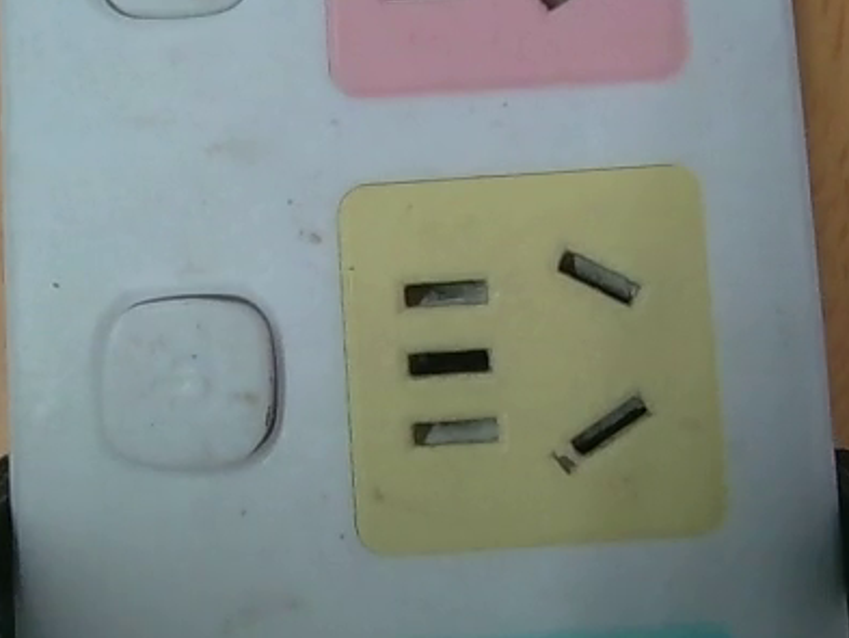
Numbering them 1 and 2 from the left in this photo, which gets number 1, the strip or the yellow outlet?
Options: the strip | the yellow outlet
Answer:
the strip
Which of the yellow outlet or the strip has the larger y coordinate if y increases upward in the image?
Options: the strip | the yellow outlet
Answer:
the strip
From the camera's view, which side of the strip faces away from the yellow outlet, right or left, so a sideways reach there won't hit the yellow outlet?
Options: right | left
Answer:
left
